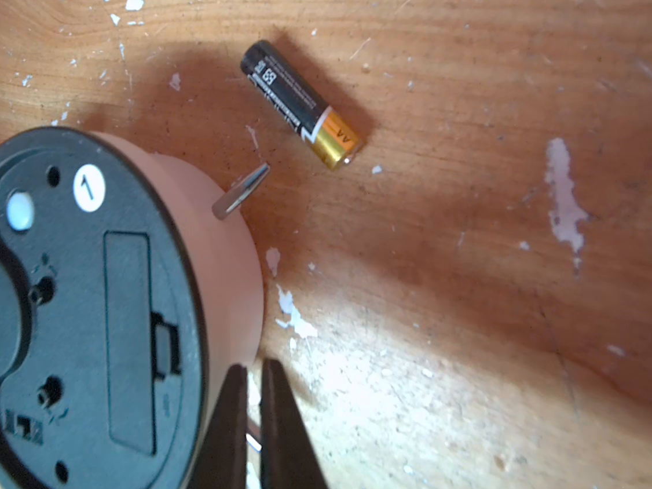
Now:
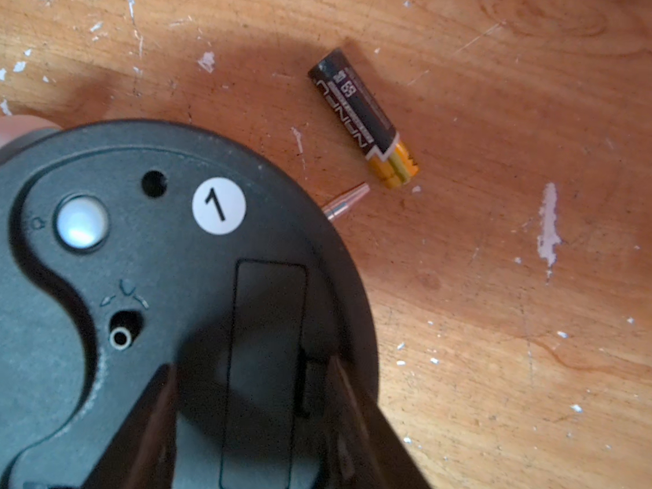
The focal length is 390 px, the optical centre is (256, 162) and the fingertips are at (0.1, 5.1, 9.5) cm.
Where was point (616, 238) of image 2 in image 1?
out of view
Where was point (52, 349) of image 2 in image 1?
[6, 305]
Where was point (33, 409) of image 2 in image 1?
out of view
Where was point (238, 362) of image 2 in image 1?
[112, 320]
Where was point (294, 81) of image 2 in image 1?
[243, 82]
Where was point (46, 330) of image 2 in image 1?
[2, 291]
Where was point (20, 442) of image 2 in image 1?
out of view
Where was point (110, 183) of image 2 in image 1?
[31, 179]
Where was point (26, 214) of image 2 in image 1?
out of view
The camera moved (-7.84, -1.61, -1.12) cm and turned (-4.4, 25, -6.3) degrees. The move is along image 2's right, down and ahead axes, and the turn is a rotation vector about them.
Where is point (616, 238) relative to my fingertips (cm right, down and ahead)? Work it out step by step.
Match in image 1: out of view, so can't triangulate
Estimated depth: about 14.4 cm
Right of the camera: about 13.4 cm
Down from the camera: about 2.6 cm
Offset = (right, down, depth) - fingertips = (13.4, 2.6, 14.4) - (0.1, 5.1, 9.5) = (13.3, -2.5, 4.9) cm
Would closing now pinch that exact spot? no
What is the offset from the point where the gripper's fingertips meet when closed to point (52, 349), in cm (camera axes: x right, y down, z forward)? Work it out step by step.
Match in image 1: (6, 305)
Lens distortion: small
Corrected for the turn = (6, 305) rotated by (4.4, -25, 6.3) degrees = (-368, 287)
Shift in x = -368 - 52 = -420 px
Pixels from centre = -368 - 256 = -624 px
Depth = (focal length * move right - pixels from centre * move ahead) / shift = (390 * (-7.84) - (-624) * (-1.12)) / (-420) = (-3057.6 - 698.88) / (-420) = -3756.48 / (-420) = 8.9 cm
Right of the camera: about -4.7 cm
Down from the camera: about 4.0 cm
Offset = (right, down, depth) - fingertips = (-4.7, 4.0, 8.9) - (0.1, 5.1, 9.5) = (-4.8, -1.1, -0.6) cm
Would closing now pinch that exact spot? maybe
